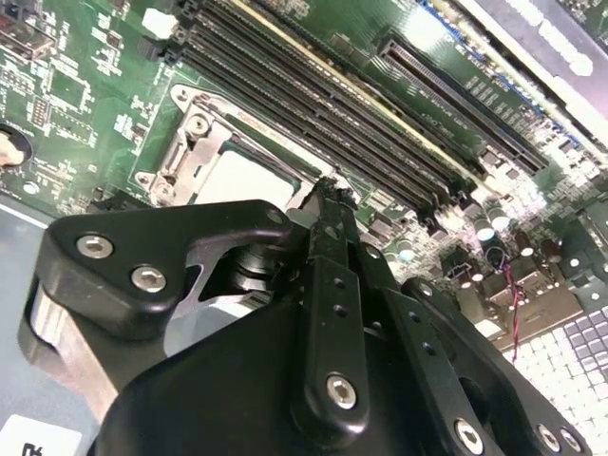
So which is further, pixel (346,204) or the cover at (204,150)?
cover at (204,150)
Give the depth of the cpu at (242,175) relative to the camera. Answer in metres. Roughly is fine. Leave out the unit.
0.18
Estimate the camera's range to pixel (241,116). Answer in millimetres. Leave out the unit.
168
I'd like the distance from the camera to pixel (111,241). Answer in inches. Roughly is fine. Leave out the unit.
3
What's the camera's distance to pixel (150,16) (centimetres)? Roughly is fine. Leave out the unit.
13
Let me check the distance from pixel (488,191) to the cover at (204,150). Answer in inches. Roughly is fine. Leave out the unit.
5
